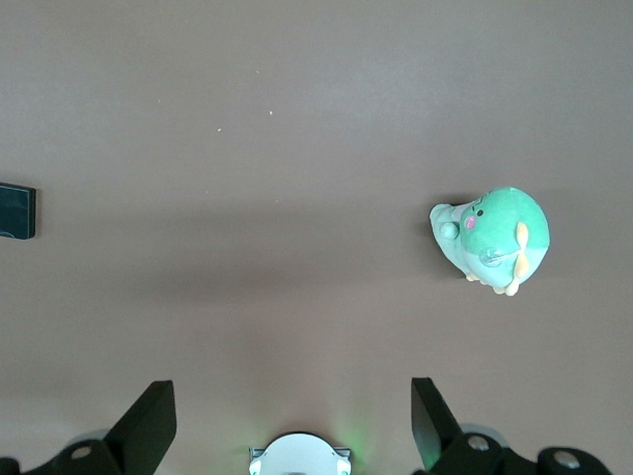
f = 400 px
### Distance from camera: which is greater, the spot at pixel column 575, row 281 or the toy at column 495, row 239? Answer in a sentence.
When the spot at pixel column 575, row 281 and the toy at column 495, row 239 are compared by camera distance, the farther is the spot at pixel column 575, row 281.

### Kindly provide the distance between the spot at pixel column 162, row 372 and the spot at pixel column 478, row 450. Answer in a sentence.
The spot at pixel column 162, row 372 and the spot at pixel column 478, row 450 sit about 71.5 centimetres from each other.

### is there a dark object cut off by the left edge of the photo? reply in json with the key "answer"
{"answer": "yes"}

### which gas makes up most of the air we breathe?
nitrogen

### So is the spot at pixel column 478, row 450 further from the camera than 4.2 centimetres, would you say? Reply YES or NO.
YES.

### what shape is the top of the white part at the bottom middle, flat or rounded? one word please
rounded

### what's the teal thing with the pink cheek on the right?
it's a plush toy that looks like a little dinosaur.

